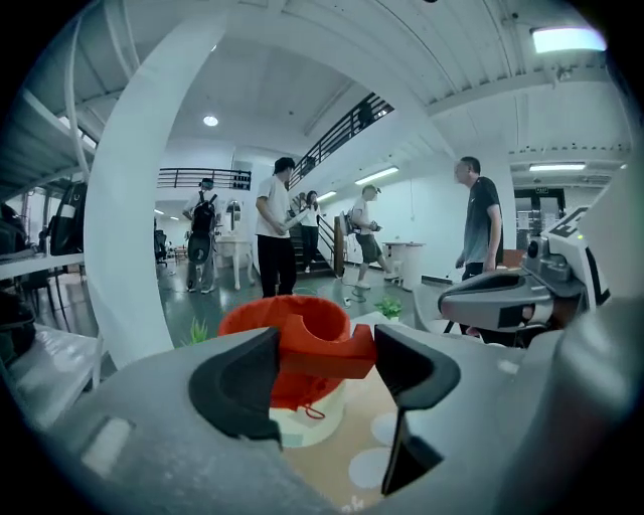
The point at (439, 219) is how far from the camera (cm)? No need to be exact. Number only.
248
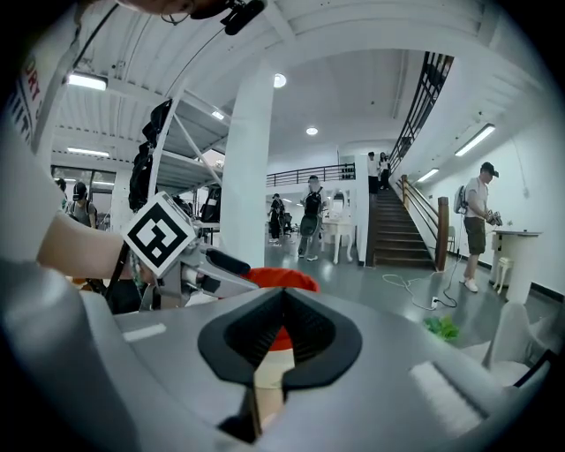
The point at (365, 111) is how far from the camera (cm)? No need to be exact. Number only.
393
